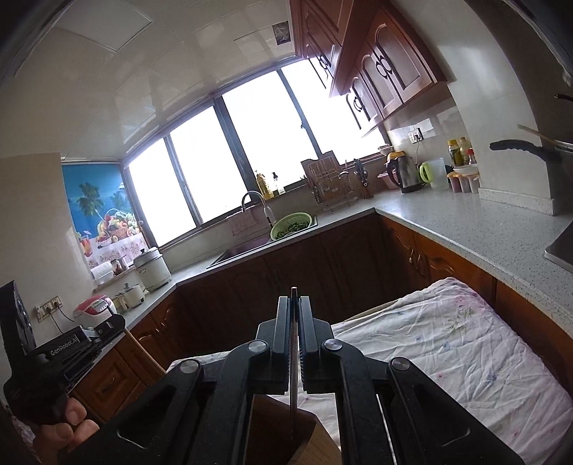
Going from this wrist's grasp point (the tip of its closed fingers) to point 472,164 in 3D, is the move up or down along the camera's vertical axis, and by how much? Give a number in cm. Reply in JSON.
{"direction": "up", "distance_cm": 39.8}

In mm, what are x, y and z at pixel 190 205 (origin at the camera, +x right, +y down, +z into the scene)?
(-1028, -415, 2066)

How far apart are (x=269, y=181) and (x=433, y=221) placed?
1417 millimetres

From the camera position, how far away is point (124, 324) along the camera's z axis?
0.597 ft

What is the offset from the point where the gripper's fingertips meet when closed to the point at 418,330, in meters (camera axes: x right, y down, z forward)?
(0.234, 0.120, 0.206)

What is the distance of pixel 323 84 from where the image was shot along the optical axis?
146.6cm

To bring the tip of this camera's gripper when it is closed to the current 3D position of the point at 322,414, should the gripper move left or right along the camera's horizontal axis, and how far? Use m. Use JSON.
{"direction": "right", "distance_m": 0.047}

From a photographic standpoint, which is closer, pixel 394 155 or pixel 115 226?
pixel 394 155

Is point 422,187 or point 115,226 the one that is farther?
point 115,226

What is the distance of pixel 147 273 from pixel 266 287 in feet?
3.239

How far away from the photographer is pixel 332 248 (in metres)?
1.274

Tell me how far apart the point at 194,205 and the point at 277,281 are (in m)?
1.308

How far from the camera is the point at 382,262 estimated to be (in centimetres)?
125.9

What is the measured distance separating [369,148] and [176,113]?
197.6 centimetres

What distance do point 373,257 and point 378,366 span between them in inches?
50.29

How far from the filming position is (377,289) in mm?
1318

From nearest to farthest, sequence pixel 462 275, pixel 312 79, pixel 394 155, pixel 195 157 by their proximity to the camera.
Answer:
pixel 462 275, pixel 394 155, pixel 312 79, pixel 195 157

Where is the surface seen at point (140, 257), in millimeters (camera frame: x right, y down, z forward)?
(-1212, 91, 1474)

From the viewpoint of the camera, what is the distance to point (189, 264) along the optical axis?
2056 millimetres

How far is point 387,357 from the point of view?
12.42 inches

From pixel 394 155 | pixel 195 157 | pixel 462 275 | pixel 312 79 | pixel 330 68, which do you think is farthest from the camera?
pixel 195 157

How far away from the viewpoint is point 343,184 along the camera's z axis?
1.544 meters

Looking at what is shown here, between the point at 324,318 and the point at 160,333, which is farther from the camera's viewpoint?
the point at 324,318

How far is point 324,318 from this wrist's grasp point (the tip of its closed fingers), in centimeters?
139.2

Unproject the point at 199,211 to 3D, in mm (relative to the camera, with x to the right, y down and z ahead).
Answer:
(-934, -350, 2108)

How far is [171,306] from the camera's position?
1321mm

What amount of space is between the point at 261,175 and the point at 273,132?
1.515 feet
